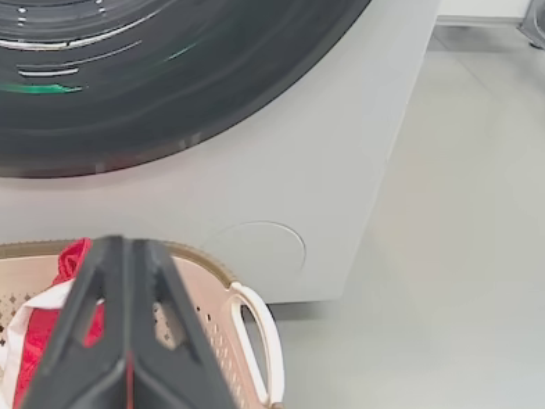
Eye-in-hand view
From where the picture was taken, the point at x=135, y=207 is about 0.555 metres away.
The distance of the point at x=434, y=244 from the point at x=458, y=0 is about 0.572 metres.
In this photo, of the point at x=248, y=106 and the point at x=480, y=375, the one closer to the camera is the point at x=248, y=106.
The straight-line distance between the point at x=135, y=207 and the point at x=107, y=161 is 0.087 metres.
Comparing how far the point at x=278, y=144 and the point at x=107, y=161 are from the camera, the farther is the point at x=278, y=144.
Depth-wise, of the point at x=458, y=0 and the point at x=434, y=244, the nearer is the point at x=434, y=244.
